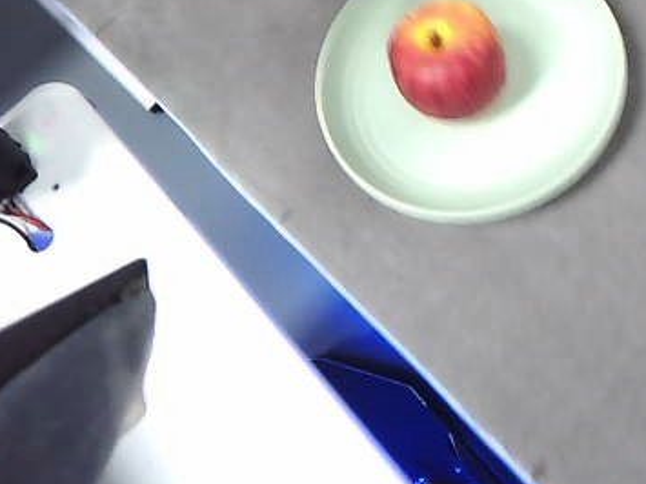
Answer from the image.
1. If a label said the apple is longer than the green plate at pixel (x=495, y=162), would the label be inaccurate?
yes
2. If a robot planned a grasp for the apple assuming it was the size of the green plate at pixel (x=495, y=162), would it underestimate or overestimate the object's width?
overestimate
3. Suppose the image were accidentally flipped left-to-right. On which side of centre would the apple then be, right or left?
left
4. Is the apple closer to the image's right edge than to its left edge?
yes
